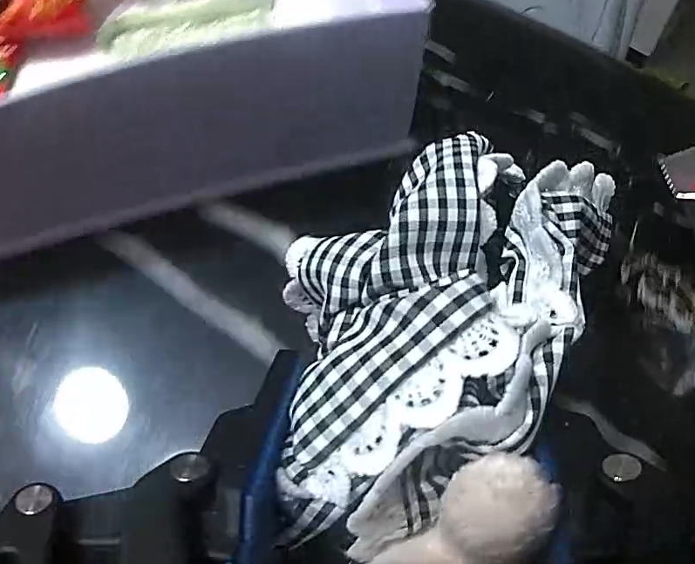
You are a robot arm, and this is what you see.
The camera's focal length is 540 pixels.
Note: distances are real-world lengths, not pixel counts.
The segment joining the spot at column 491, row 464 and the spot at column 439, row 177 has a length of 5.8 cm.
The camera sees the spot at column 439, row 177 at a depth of 10.4 cm.
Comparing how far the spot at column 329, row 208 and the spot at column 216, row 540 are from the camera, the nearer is the spot at column 216, row 540.
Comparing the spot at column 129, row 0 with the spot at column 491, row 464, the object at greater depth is the spot at column 129, row 0.
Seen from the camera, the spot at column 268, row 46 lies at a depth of 12.7 cm.
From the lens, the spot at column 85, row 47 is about 20.1 cm away.
